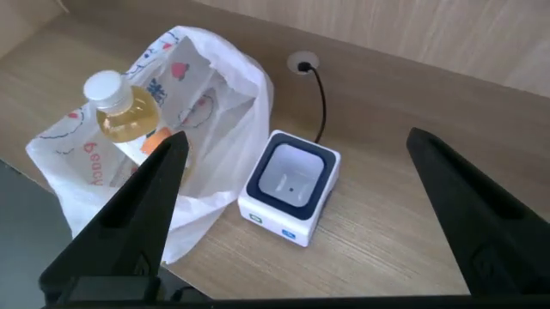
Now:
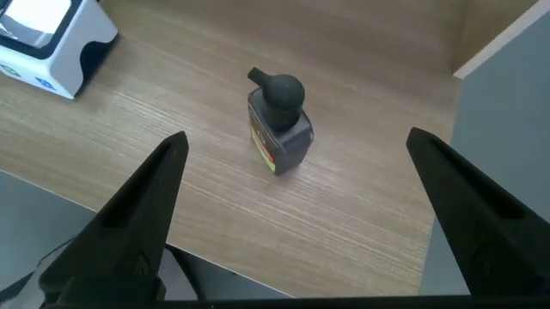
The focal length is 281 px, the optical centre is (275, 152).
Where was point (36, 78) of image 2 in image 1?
[283, 230]
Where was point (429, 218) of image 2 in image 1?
out of view
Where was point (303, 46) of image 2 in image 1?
[525, 195]
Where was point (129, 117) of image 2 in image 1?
[358, 268]
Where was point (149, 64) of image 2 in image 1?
[367, 210]
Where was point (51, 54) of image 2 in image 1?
[310, 215]
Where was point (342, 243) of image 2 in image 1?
out of view
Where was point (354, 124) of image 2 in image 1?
out of view
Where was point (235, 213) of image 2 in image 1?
out of view
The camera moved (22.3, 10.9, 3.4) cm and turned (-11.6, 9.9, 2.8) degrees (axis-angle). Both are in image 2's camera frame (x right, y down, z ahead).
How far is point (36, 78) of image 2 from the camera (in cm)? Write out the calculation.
In image 1: (283, 230)
Lens distortion: small
Corrected for the turn = (283, 230) rotated by (11.6, -9.9, -2.8) degrees = (237, 172)
Disparity in x = 237 - 36 = 201 px
Pixels from centre = 237 - 275 = -38 px
Depth = (focal length * move right - pixels from centre * move ahead) / disparity = (281 * 22.3 - (-38) * 3.4) / 201 = (6266.3 - (-129.2)) / 201 = 6395.5 / 201 = 31.8 cm
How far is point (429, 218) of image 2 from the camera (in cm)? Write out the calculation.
In image 1: out of view, so can't triangulate
Depth ~ 32.8 cm
